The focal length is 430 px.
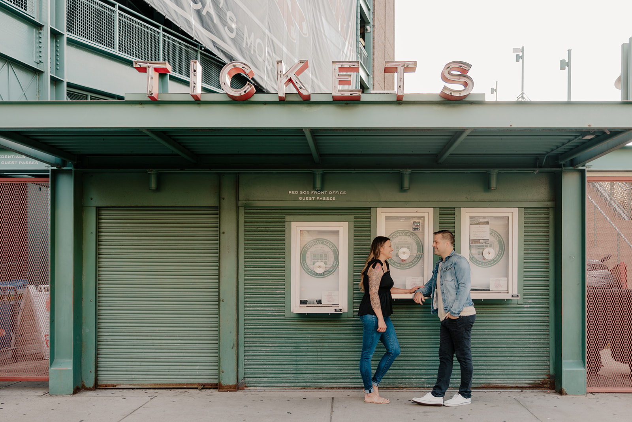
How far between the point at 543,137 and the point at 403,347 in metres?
3.04

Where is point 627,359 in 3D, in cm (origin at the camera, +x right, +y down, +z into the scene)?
(398, 190, 547)

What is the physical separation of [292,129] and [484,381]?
406cm

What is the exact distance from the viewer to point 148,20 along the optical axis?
966 cm

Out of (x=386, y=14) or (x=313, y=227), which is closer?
(x=313, y=227)

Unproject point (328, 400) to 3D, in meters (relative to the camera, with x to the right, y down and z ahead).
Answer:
(0.15, 2.29, 5.18)

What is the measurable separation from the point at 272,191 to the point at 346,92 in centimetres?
210

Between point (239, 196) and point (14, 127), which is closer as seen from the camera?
point (14, 127)

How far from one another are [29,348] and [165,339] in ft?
6.10

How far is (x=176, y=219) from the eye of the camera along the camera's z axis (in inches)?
224

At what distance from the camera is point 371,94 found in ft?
13.5

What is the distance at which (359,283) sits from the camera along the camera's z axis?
560cm

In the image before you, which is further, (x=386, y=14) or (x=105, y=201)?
(x=386, y=14)

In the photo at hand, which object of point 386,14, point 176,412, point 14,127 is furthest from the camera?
point 386,14

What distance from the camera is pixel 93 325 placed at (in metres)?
5.57

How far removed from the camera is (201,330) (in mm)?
5613

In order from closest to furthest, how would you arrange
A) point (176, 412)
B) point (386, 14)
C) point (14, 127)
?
point (14, 127) → point (176, 412) → point (386, 14)

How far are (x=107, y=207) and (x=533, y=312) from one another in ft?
18.9

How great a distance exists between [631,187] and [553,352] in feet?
7.62

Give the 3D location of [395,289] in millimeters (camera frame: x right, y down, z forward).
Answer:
(975, 958, 5223)

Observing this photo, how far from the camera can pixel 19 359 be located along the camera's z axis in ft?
18.7

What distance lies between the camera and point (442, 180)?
18.4 feet

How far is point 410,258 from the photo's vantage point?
221 inches
